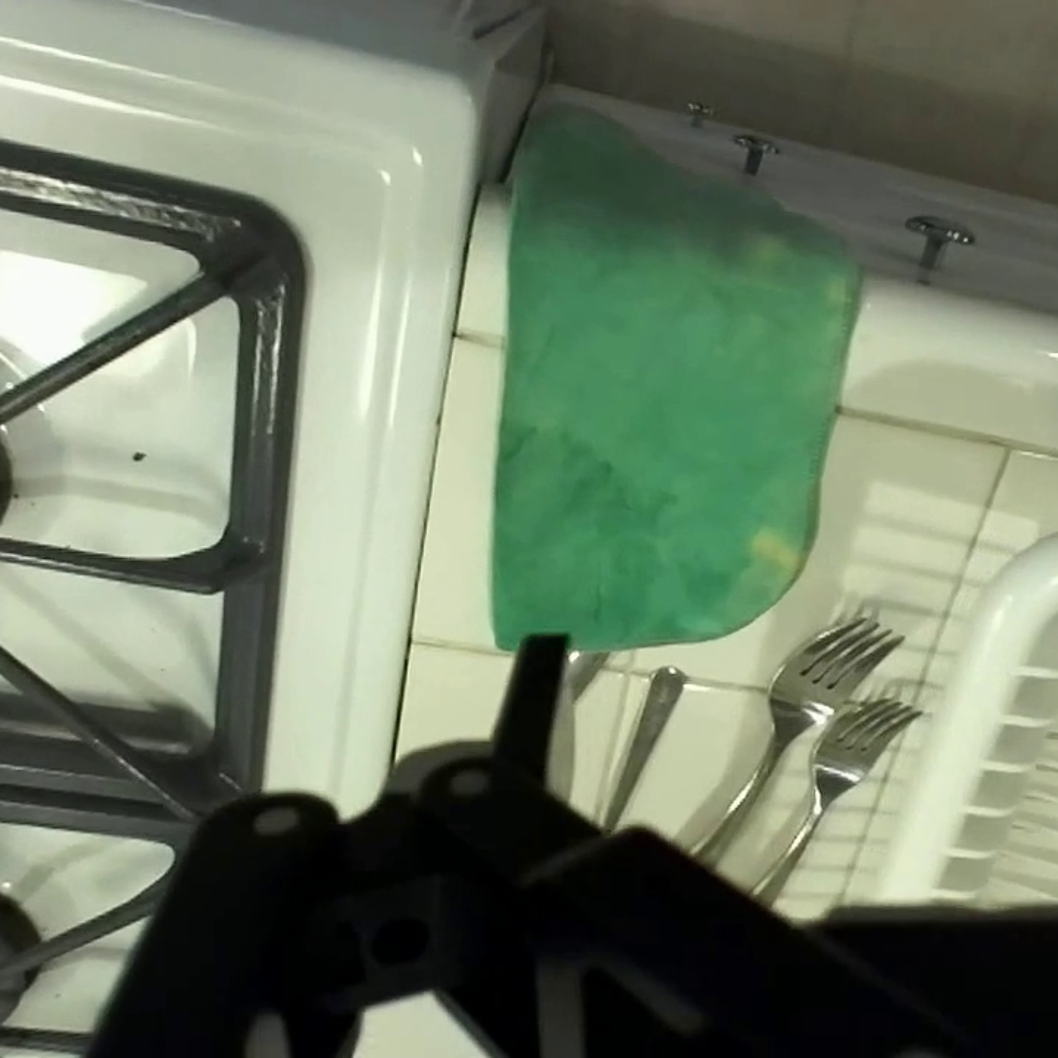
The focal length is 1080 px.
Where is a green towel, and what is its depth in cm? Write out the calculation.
Position in the image: (682, 289)
Opposite edges: (663, 642), (689, 175)
Span in the image = √((689 − 663)² + (642 − 175)²) = 468 px
Physical span ≈ 15.7 cm
Distance = focal length × physical span ÷ span in the image = 1080 × 15.7 ÷ 468 = 36.2 cm
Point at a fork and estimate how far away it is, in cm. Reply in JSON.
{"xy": [839, 657], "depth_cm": 40.0}
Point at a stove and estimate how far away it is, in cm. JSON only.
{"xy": [87, 259], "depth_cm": 34.8}
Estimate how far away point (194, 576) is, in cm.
35.1
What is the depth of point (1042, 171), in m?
1.22
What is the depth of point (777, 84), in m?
1.16
